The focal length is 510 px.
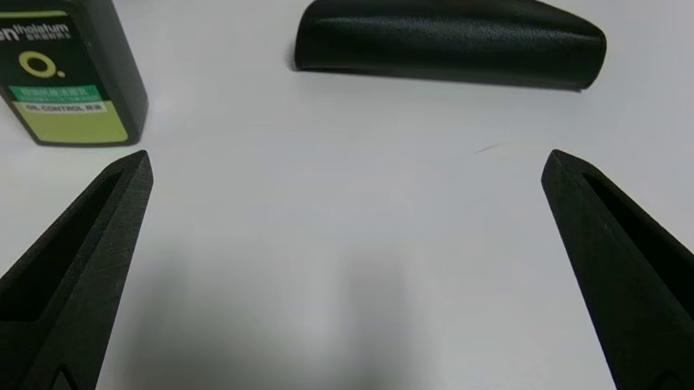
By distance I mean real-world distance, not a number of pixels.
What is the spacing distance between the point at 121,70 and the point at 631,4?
1.177 ft

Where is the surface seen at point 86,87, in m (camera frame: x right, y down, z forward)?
(-0.128, -0.053, 0.240)

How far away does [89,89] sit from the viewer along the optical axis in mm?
241

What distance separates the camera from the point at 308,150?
0.969 ft

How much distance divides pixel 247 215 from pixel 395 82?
0.135 m

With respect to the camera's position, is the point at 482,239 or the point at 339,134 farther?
the point at 339,134

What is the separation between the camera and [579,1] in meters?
0.389

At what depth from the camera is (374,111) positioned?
1.042 feet

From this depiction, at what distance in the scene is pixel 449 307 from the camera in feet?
0.804

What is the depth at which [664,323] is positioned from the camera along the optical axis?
8.5 centimetres

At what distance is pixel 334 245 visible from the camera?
0.260 meters

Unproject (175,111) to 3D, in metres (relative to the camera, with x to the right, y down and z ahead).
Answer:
(-0.105, -0.051, 0.306)

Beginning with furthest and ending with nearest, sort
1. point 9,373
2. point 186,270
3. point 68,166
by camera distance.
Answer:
point 68,166 > point 186,270 > point 9,373

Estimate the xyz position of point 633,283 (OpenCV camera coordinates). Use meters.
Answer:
(0.050, 0.015, 0.094)

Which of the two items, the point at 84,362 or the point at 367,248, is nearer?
the point at 84,362

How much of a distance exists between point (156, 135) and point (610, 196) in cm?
25.0

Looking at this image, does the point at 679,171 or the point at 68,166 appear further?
the point at 679,171

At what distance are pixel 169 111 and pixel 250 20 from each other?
0.099m

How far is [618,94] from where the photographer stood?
1.108ft

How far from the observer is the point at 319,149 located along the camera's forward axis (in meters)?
0.297

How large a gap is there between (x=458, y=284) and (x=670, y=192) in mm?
137

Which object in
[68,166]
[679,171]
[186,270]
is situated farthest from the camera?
[679,171]

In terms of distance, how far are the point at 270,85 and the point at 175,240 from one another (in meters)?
0.122
